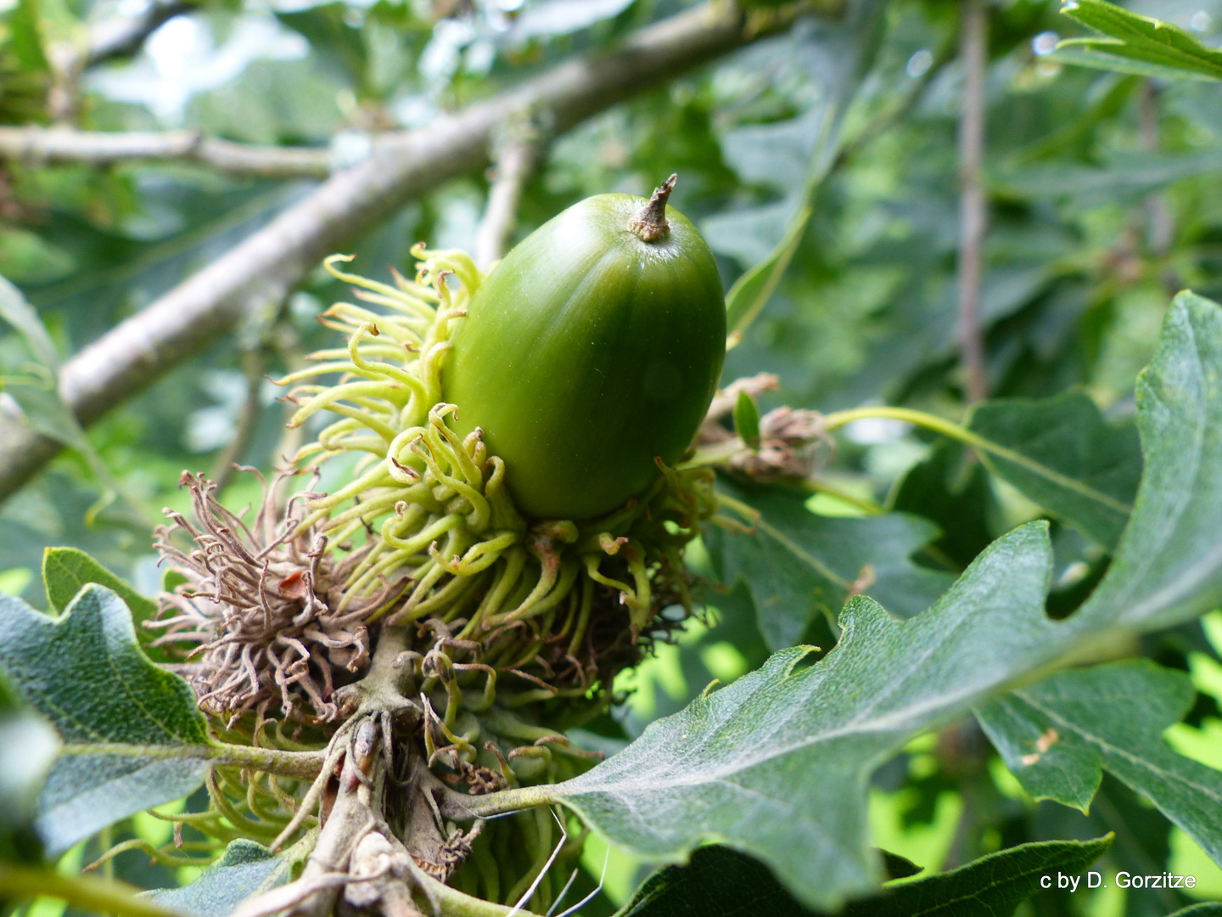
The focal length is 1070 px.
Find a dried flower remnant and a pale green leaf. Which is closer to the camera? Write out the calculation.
Dried flower remnant: pixel (260, 608), depth: about 8.3 cm
Pale green leaf: pixel (822, 563), depth: about 10.9 cm
Compare the depths: 8.3 < 10.9
Answer: dried flower remnant
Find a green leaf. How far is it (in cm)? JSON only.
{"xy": [821, 728], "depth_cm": 6.9}
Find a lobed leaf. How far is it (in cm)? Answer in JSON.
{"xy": [1068, 458], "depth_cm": 11.5}
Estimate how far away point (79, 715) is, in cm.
7.2
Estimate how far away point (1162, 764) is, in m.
0.090
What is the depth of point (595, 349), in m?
0.079
